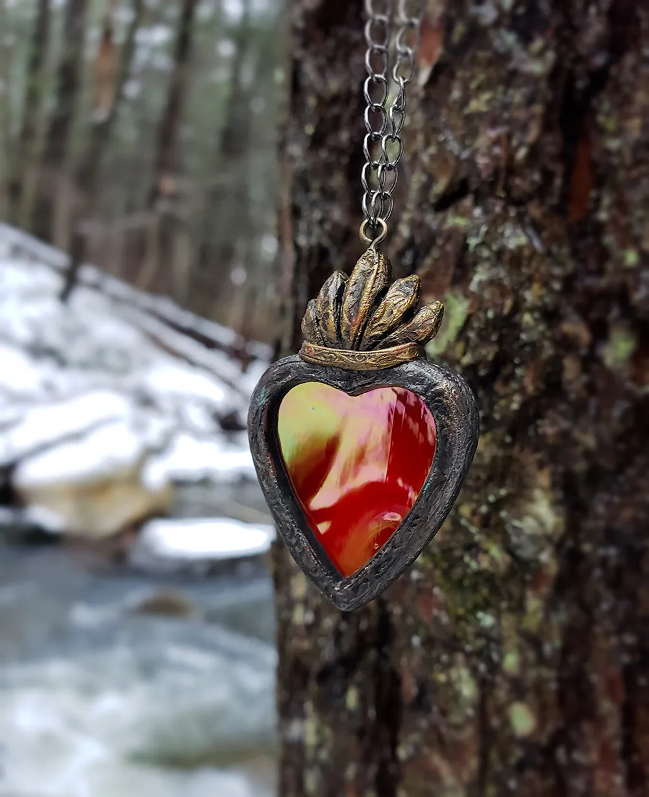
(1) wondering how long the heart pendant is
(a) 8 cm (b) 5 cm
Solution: b
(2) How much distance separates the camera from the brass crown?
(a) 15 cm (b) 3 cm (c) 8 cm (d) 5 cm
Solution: a
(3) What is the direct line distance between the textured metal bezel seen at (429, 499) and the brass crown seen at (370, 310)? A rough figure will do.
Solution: 3 cm
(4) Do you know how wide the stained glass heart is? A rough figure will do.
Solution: 2 cm
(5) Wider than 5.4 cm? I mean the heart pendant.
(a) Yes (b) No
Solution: b
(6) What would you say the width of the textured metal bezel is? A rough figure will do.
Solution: 3 cm
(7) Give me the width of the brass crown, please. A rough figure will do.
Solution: 2 cm
